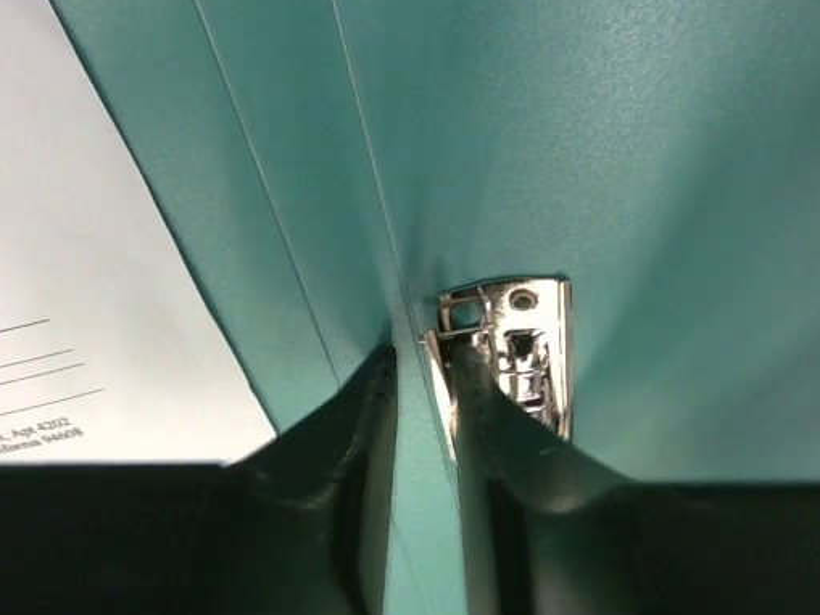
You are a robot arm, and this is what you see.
With respect to the gripper, is the small shiny metal clip located on the left or on the right? Answer in a sentence.
Horizontally, the small shiny metal clip is offset from the gripper to the right.
